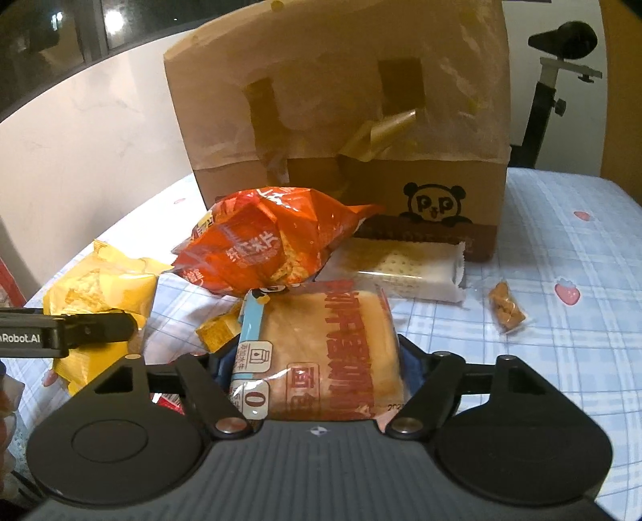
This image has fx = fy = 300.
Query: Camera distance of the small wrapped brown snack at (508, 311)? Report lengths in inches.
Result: That's 6.4 in.
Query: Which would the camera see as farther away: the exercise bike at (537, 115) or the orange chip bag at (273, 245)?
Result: It would be the exercise bike.
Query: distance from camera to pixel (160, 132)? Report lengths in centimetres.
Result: 94.2 cm from the camera.
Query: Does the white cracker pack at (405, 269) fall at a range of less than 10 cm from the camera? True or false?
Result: False.
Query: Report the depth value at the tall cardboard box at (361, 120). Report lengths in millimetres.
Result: The tall cardboard box at (361, 120) sits about 190 mm away.
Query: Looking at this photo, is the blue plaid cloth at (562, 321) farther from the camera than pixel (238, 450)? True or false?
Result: True.
